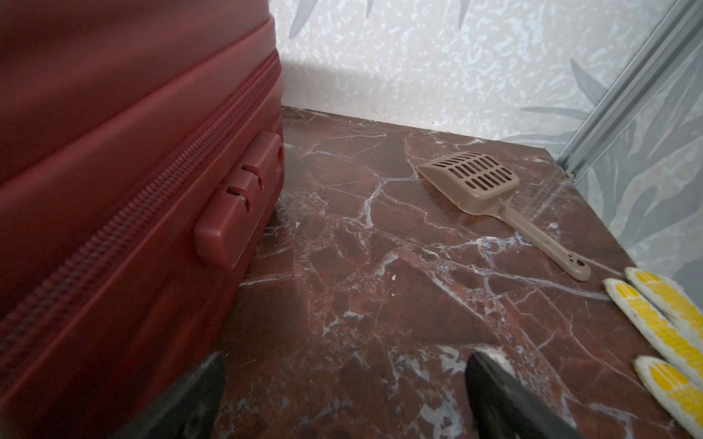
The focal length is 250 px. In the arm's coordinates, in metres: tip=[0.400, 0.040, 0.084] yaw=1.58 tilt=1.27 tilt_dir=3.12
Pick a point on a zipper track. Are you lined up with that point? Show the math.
Zipper track: at (77, 290)
Spot straight below the gripper: (334, 409)
Offset right in the picture ≈ -0.078 m
Offset up in the picture ≈ 0.003 m
Picture right, in the arm's axes = (cos(yaw), sin(yaw)) = (cos(1.58), sin(1.58)) = (-0.009, 1.000)
Picture up, in the arm's axes = (-sin(yaw), cos(yaw)) = (-1.000, -0.009)
Move = offset right × picture right + offset up × picture up = -0.078 × (-0.009, 1.000) + 0.003 × (-1.000, -0.009) = (-0.002, -0.078) m
Target = tip + move = (0.400, 0.040) + (-0.002, -0.078) = (0.398, -0.038) m
Length of the move = √((-0.002)² + (-0.078)²) = 0.078 m
Lined up (within 0.02 m)? 0.078 ≥ 0.02, so no
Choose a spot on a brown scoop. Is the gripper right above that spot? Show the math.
Brown scoop: at (477, 183)
Spot straight below the gripper: (334, 409)
Offset right in the picture ≈ 0.153 m
Offset up in the picture ≈ 0.194 m
Picture right, in the arm's axes = (cos(yaw), sin(yaw)) = (cos(1.58), sin(1.58)) = (-0.009, 1.000)
Picture up, in the arm's axes = (-sin(yaw), cos(yaw)) = (-1.000, -0.009)
Move = offset right × picture right + offset up × picture up = 0.153 × (-0.009, 1.000) + 0.194 × (-1.000, -0.009) = (-0.195, 0.151) m
Target = tip + move = (0.400, 0.040) + (-0.195, 0.151) = (0.205, 0.191) m
Length of the move = √((-0.195)² + 0.151²) = 0.247 m
Lined up (within 0.02 m)? 0.247 ≥ 0.02, so no
